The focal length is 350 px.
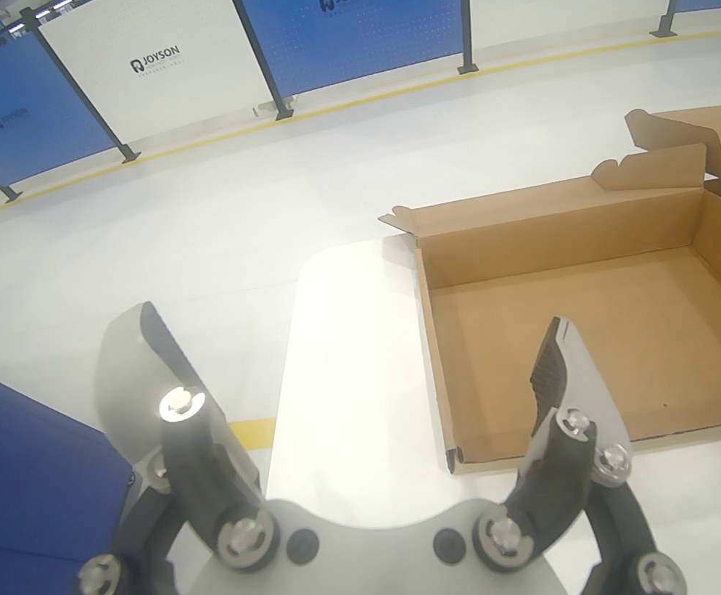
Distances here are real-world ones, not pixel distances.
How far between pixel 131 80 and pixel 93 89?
13.63 inches

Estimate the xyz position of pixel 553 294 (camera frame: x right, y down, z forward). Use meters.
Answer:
(0.211, -0.004, 0.364)

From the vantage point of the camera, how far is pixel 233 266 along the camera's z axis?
175.7 cm

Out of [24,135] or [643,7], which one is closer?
[643,7]

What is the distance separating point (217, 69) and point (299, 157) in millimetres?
1172

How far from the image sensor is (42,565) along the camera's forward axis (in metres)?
0.796

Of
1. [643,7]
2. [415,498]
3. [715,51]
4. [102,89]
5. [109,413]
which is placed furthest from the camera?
[102,89]

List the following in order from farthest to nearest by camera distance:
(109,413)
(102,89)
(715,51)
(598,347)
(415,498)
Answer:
(102,89) → (715,51) → (598,347) → (415,498) → (109,413)

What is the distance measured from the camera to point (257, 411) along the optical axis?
1.210m

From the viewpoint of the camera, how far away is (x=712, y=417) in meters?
0.249

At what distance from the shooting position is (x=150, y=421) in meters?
0.083

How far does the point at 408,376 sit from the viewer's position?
0.354 m

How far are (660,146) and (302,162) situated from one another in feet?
6.935

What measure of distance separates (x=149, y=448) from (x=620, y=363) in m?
0.362

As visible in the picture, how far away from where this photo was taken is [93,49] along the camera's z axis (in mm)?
2581

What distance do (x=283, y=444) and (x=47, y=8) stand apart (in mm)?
3727

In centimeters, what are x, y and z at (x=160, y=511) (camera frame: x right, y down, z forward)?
(-4.7, 5.0, 8.0)

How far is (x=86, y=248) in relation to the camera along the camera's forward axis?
7.526 ft

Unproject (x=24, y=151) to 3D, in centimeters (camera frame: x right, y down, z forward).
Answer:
(-310.8, -134.9, 317.9)

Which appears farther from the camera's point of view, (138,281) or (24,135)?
(24,135)

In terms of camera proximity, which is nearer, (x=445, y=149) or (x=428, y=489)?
(x=428, y=489)

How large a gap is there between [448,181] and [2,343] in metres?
2.559

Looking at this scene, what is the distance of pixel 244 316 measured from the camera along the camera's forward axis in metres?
1.517
